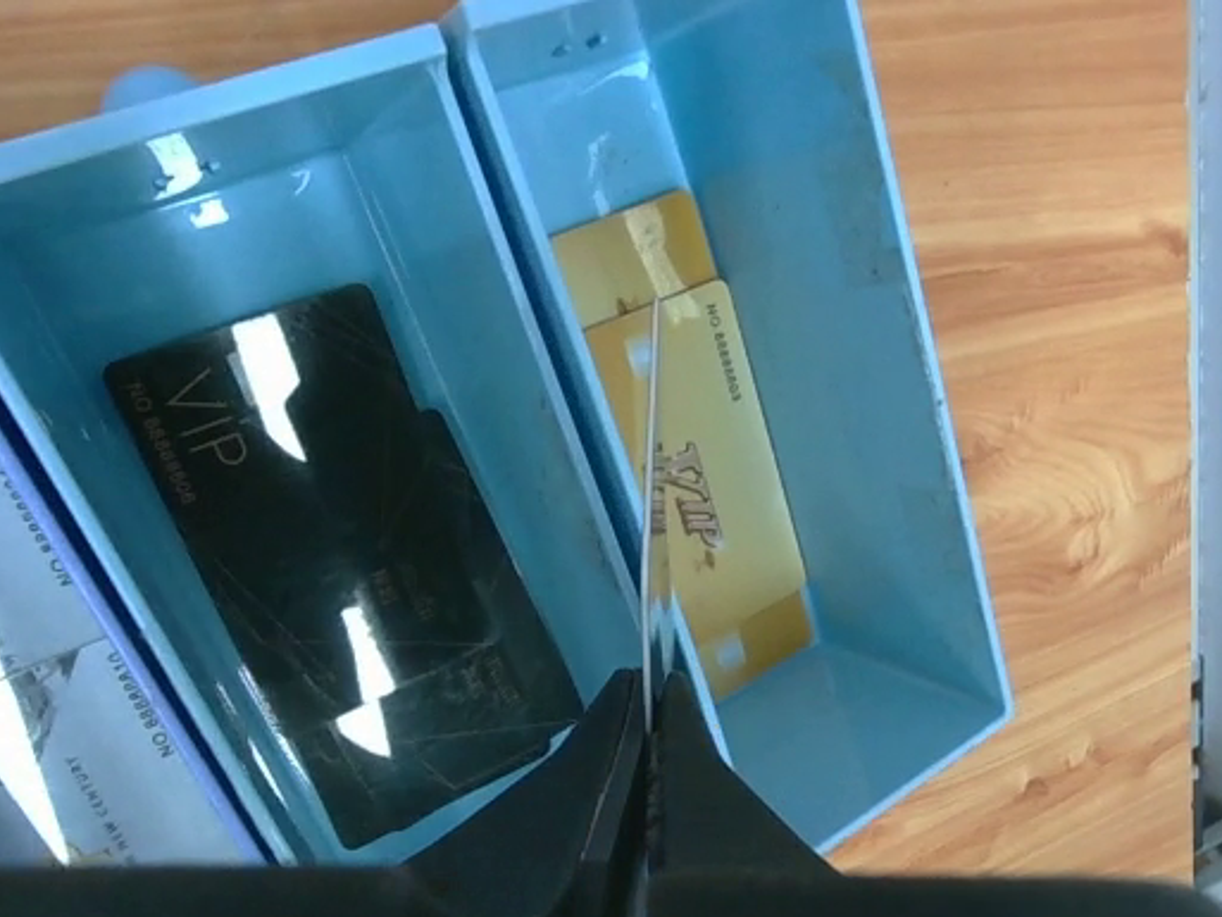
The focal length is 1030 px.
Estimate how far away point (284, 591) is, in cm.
21.8
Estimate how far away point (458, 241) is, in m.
0.177
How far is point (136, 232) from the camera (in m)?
0.198
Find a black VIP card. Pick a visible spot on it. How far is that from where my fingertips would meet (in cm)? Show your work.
Where the fingertips would meet: pixel (649, 701), depth ≈ 14.9 cm
Black VIP card: pixel (310, 475), depth ≈ 21.6 cm
Forward = object depth - fingertip depth = 21.6 - 14.9 = 6.7 cm
Right of the fingertips ≈ -7.4 cm
Down from the fingertips ≈ -3.9 cm
Straight-line distance = √(forward² + right² + down²) = √(6.7² + (-7.4)² + (-3.9)²) = 10.7 cm
